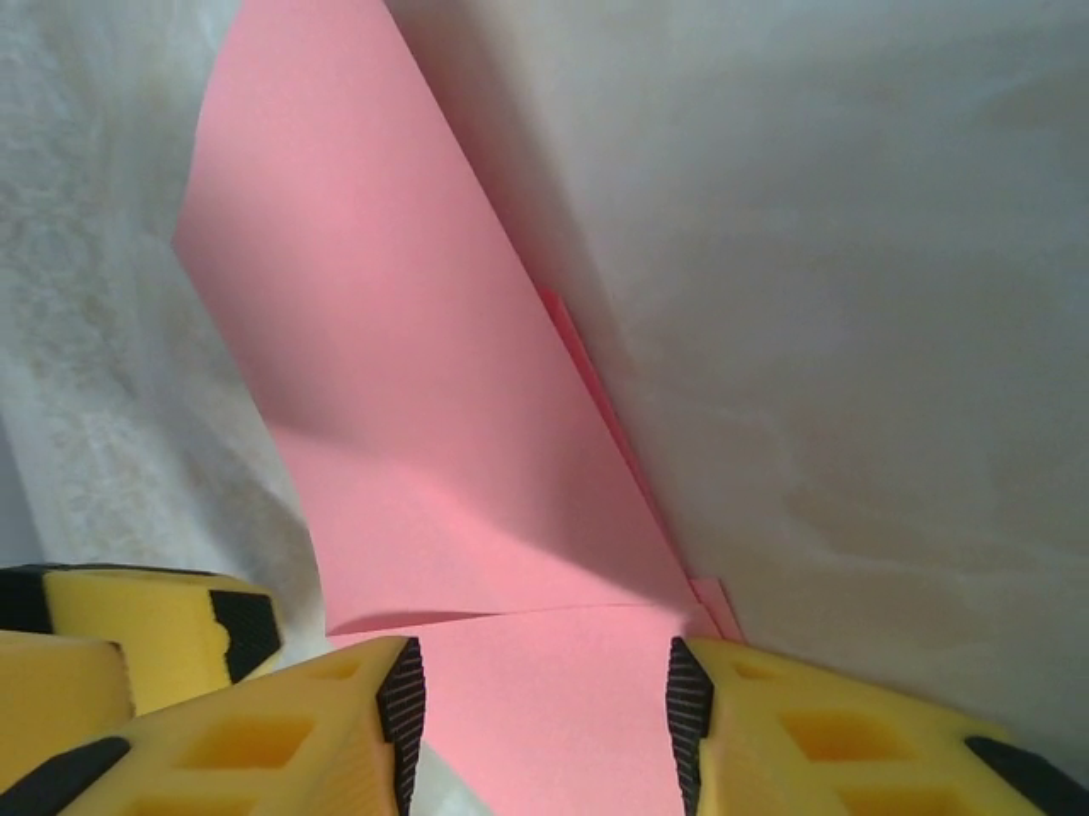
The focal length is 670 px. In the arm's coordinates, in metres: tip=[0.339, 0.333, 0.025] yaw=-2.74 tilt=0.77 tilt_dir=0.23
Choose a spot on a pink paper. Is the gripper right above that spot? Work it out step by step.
Pink paper: at (467, 485)
Where the gripper would land: (607, 626)
Error right in the image ≈ -0.031 m
Error up in the image ≈ 0.014 m
Image right, in the arm's axes = (cos(yaw), sin(yaw)) = (cos(-2.74), sin(-2.74)) = (-0.920, -0.391)
Image up, in the arm's axes = (-sin(yaw), cos(yaw)) = (0.391, -0.920)
Move = error right × image right + error up × image up = -0.031 × (-0.920, -0.391) + 0.014 × (0.391, -0.920) = (0.034, -0.001) m
New position = tip + move = (0.339, 0.333) + (0.034, -0.001) = (0.373, 0.332) m
Length of the move = √(0.034² + (-0.001)²) = 0.034 m
Lined up (within 0.02 m)? 0.034 ≥ 0.02, so no
